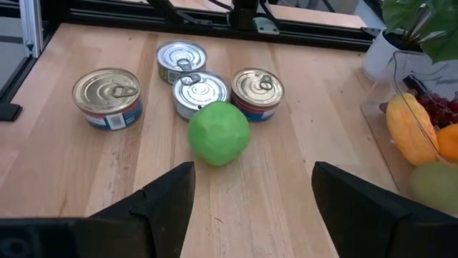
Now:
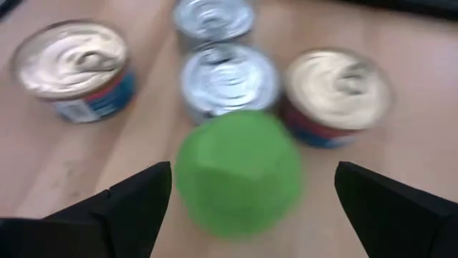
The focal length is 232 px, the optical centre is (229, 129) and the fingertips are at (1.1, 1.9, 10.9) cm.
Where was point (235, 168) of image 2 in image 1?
[220, 124]
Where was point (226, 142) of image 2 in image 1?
[213, 115]
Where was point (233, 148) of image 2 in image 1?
[217, 117]
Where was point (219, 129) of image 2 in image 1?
[209, 108]
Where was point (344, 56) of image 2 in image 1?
[258, 72]
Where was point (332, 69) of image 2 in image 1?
[253, 79]
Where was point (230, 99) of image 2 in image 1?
[204, 101]
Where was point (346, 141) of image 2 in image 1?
[270, 114]
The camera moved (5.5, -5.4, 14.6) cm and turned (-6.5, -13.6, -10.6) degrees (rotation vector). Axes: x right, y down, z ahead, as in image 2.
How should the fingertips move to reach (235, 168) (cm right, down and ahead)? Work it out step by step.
Match in image 1: (220, 124)
Lens distortion: small
With the camera's turn undone = (220, 124) rotated by (6.5, 13.6, 10.6) degrees = (279, 101)
Parallax in y = 101 - 168 = -67 px
Pixels from centre = 101 - 129 = -28 px
Depth = (focal length * move down - pixels from centre * move ahead) / parallax = (232 * (-5.4) - (-28) * 14.6) / (-67) = (-1252.8 - (-408.8)) / (-67) = -844 / (-67) = 12.6 cm
Right of the camera = (x - centre x) * depth / focal length = (235 - 229) * 12.6 / 232 = 0.3 cm
Down from the camera = (y - centre y) * depth / focal length = (168 - 129) * 12.6 / 232 = 2.1 cm
Offset = (right, down, depth) - fingertips = (0.3, 2.1, 12.6) - (1.1, 1.9, 10.9) = (-0.8, 0.2, 1.7) cm
Between the fingers? maybe
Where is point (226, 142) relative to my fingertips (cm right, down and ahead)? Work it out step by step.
Match in image 1: (213, 115)
Lens distortion: small
With the camera's turn undone = (213, 115) rotated by (6.5, 13.6, 10.6) degrees = (274, 90)
Parallax in y = 90 - 142 = -52 px
Pixels from centre = 90 - 129 = -39 px
Depth = (focal length * move down - pixels from centre * move ahead) / parallax = (232 * (-5.4) - (-39) * 14.6) / (-52) = (-1252.8 - (-569.4)) / (-52) = -683.4 / (-52) = 13.1 cm
Right of the camera = (x - centre x) * depth / focal length = (226 - 229) * 13.1 / 232 = -0.2 cm
Down from the camera = (y - centre y) * depth / focal length = (142 - 129) * 13.1 / 232 = 0.7 cm
Offset = (right, down, depth) - fingertips = (-0.2, 0.7, 13.1) - (1.1, 1.9, 10.9) = (-1.3, -1.2, 2.2) cm
Between the fingers? no
